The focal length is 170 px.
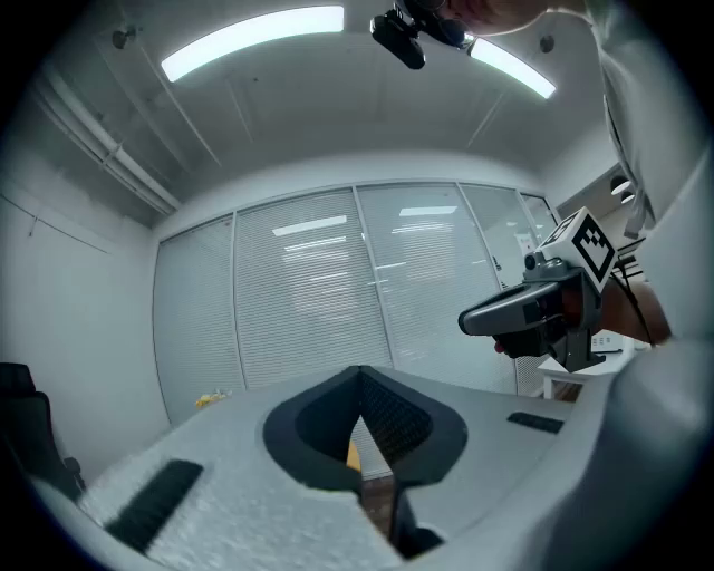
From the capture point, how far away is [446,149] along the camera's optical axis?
1.63 meters

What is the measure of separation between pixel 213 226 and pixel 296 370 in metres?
1.50

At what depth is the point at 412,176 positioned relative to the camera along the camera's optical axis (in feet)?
4.83

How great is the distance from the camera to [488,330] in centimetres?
14.3

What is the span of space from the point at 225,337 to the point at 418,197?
2.04 meters

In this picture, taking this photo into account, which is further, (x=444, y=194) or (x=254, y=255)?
(x=444, y=194)

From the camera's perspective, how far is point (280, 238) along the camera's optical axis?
127.5cm

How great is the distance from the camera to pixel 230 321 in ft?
3.59

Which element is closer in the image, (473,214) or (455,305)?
(455,305)

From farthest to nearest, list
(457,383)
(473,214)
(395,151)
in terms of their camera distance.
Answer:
(395,151) > (473,214) > (457,383)

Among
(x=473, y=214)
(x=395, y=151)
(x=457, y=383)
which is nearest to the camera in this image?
(x=457, y=383)

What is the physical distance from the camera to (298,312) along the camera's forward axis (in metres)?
1.15

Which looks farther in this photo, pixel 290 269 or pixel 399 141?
pixel 399 141

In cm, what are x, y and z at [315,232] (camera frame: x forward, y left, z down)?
(130.0, 34.0, -41.1)

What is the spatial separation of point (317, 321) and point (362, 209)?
98.3cm

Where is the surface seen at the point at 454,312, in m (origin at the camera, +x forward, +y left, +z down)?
(1.203, -0.762, 0.231)

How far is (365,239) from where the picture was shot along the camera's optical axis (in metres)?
1.29

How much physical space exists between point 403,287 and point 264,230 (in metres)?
1.22

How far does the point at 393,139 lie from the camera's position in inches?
62.88

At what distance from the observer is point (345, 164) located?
4.788ft

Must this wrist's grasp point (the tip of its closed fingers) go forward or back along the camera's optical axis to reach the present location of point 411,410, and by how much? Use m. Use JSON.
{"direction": "back", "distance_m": 0.047}

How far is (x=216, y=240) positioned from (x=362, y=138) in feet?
6.11

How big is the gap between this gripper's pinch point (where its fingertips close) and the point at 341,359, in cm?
110.3

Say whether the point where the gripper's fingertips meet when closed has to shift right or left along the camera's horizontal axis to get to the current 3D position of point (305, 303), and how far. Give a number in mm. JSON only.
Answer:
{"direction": "left", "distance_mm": 383}

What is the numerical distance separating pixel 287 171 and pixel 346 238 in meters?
0.97

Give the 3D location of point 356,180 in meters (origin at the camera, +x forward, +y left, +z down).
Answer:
(1.419, 0.009, -0.963)

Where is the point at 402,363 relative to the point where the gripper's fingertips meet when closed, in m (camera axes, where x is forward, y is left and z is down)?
(0.993, -0.308, 0.510)
